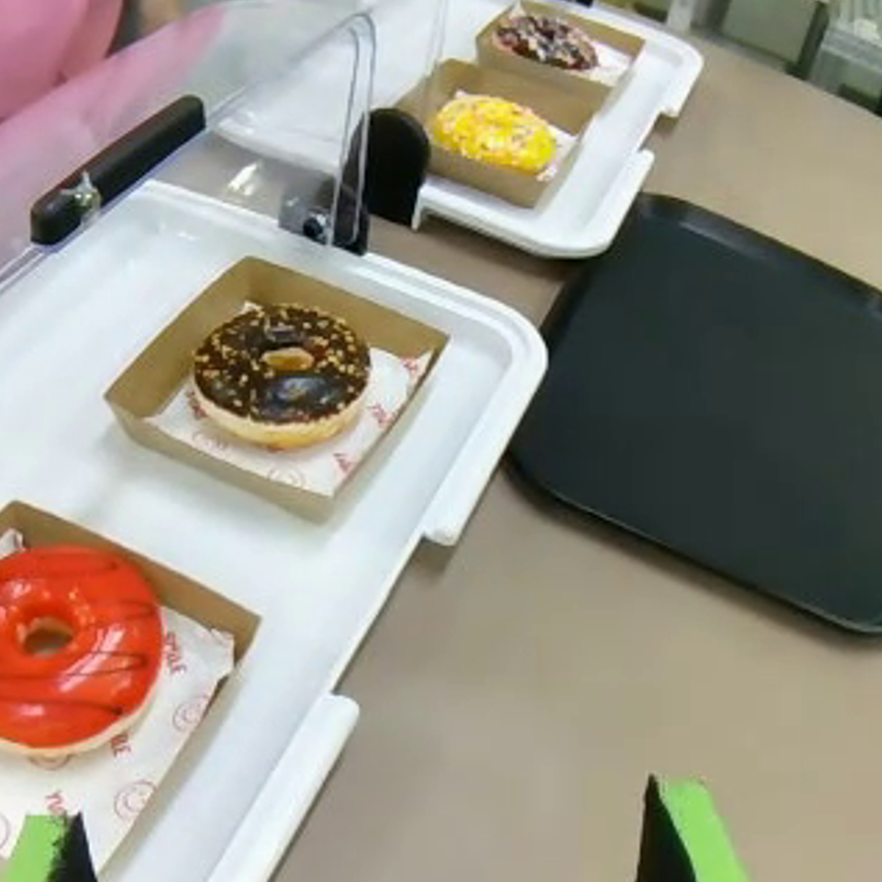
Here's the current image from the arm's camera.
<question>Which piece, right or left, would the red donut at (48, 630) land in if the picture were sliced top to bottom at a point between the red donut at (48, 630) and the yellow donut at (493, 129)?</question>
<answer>Left.</answer>
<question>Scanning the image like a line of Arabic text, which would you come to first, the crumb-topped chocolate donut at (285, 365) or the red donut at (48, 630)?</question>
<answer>The crumb-topped chocolate donut.</answer>
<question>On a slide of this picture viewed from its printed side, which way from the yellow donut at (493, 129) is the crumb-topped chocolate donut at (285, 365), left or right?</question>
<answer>Left.</answer>
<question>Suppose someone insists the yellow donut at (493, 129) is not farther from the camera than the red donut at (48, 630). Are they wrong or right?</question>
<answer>Wrong.</answer>
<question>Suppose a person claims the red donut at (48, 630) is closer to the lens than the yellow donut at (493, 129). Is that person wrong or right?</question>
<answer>Right.</answer>
